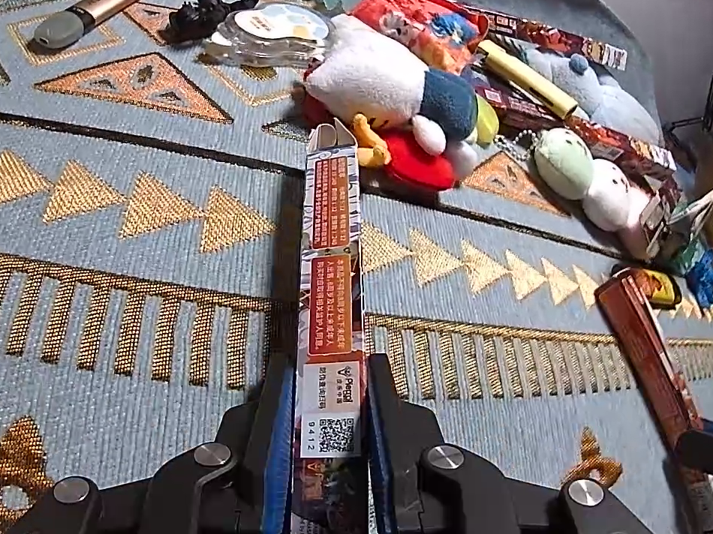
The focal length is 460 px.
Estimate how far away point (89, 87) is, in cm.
16.4
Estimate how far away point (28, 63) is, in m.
0.158
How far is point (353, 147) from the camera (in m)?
0.156
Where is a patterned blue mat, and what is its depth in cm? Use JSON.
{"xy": [31, 350], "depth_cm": 10.4}
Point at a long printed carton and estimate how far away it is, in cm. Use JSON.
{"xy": [332, 275], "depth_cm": 12.7}
